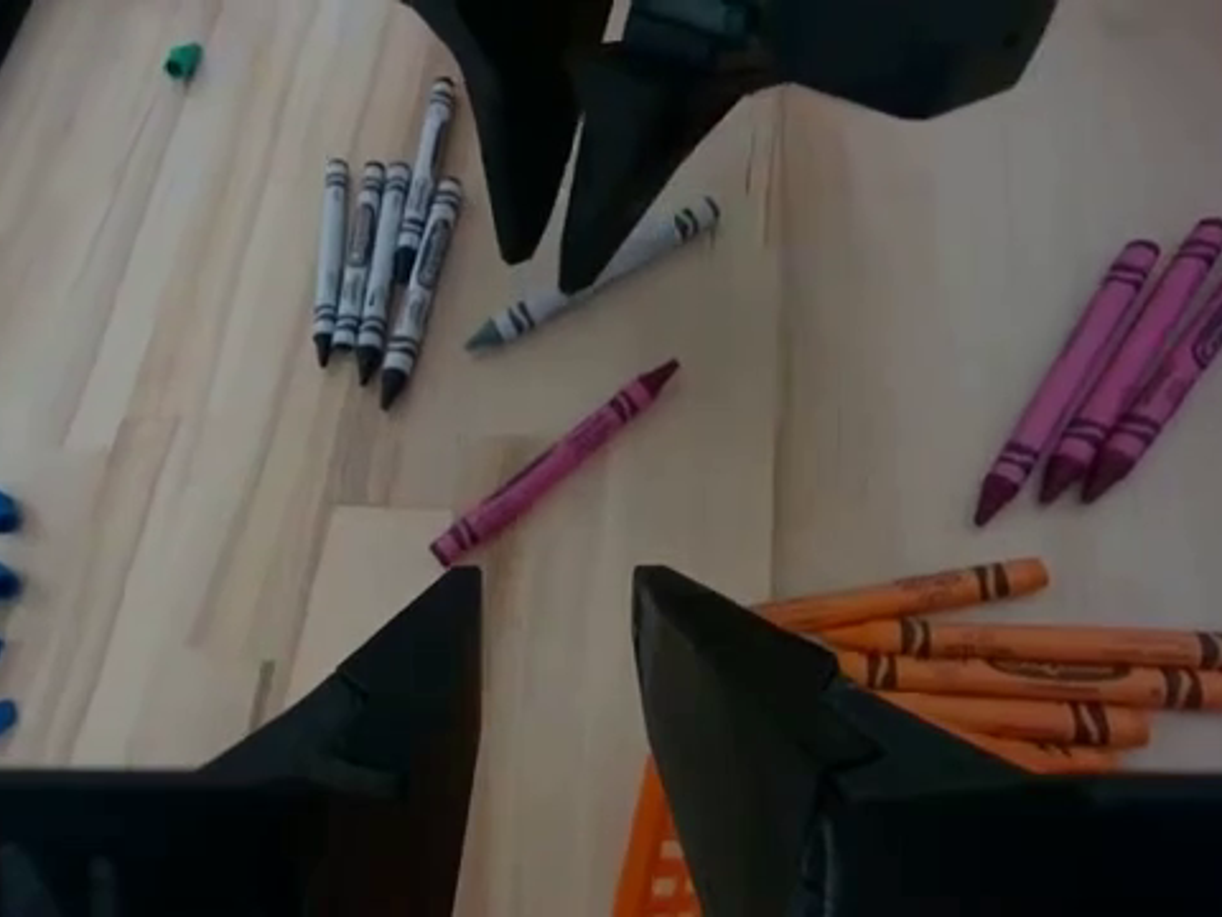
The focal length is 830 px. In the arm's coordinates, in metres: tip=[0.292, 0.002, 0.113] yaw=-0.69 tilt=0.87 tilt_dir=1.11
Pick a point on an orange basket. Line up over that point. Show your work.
Orange basket: pixel (658, 852)
Where the gripper would land: (660, 751)
Error right in the picture ≈ -0.003 m
Error up in the picture ≈ -0.023 m
Picture right, in the arm's axes = (cos(yaw), sin(yaw)) = (cos(-0.69), sin(-0.69)) = (0.771, -0.637)
Picture up, in the arm's axes = (-sin(yaw), cos(yaw)) = (0.637, 0.771)
Move = error right × picture right + error up × picture up = -0.003 × (0.771, -0.637) + (-0.023) × (0.637, 0.771) = (-0.017, -0.016) m
New position = tip + move = (0.292, 0.002) + (-0.017, -0.016) = (0.275, -0.014) m
Length of the move = √((-0.017)² + (-0.016)²) = 0.023 m
Lined up already (within 0.02 m)? 0.023 ≥ 0.02, so no
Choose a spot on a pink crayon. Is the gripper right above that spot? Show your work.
Pink crayon: pixel (1083, 436)
Where the gripper would land: (660, 751)
Error right in the picture ≈ 0.112 m
Error up in the picture ≈ 0.068 m
Picture right, in the arm's axes = (cos(yaw), sin(yaw)) = (cos(-0.69), sin(-0.69)) = (0.771, -0.637)
Picture up, in the arm's axes = (-sin(yaw), cos(yaw)) = (0.637, 0.771)
Move = error right × picture right + error up × picture up = 0.112 × (0.771, -0.637) + 0.068 × (0.637, 0.771) = (0.130, -0.019) m
New position = tip + move = (0.292, 0.002) + (0.130, -0.019) = (0.422, -0.017) m
Length of the move = √(0.130² + (-0.019)²) = 0.131 m
Lined up (within 0.02 m)? 0.131 ≥ 0.02, so no
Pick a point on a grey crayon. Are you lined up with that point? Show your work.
Grey crayon: pixel (663, 233)
Where the gripper would land: (660, 751)
Error right in the picture ≈ 0.016 m
Error up in the picture ≈ 0.158 m
Picture right, in the arm's axes = (cos(yaw), sin(yaw)) = (cos(-0.69), sin(-0.69)) = (0.771, -0.637)
Picture up, in the arm's axes = (-sin(yaw), cos(yaw)) = (0.637, 0.771)
Move = error right × picture right + error up × picture up = 0.016 × (0.771, -0.637) + 0.158 × (0.637, 0.771) = (0.113, 0.112) m
New position = tip + move = (0.292, 0.002) + (0.113, 0.112) = (0.405, 0.114) m
Length of the move = √(0.113² + 0.112²) = 0.159 m
Lined up (within 0.02 m)? 0.159 ≥ 0.02, so no
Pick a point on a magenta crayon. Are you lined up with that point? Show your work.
Magenta crayon: pixel (602, 424)
Where the gripper would land: (660, 751)
Error right in the picture ≈ -0.008 m
Error up in the picture ≈ 0.091 m
Picture right, in the arm's axes = (cos(yaw), sin(yaw)) = (cos(-0.69), sin(-0.69)) = (0.771, -0.637)
Picture up, in the arm's axes = (-sin(yaw), cos(yaw)) = (0.637, 0.771)
Move = error right × picture right + error up × picture up = -0.008 × (0.771, -0.637) + 0.091 × (0.637, 0.771) = (0.052, 0.075) m
New position = tip + move = (0.292, 0.002) + (0.052, 0.075) = (0.344, 0.077) m
Length of the move = √(0.052² + 0.075²) = 0.091 m
Lined up (within 0.02 m)? 0.091 ≥ 0.02, so no
